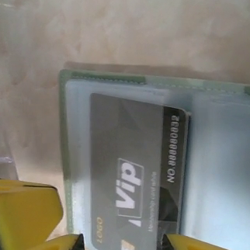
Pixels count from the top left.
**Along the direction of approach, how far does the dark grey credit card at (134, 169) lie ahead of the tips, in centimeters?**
Roughly 4.6 cm ahead of the tips.

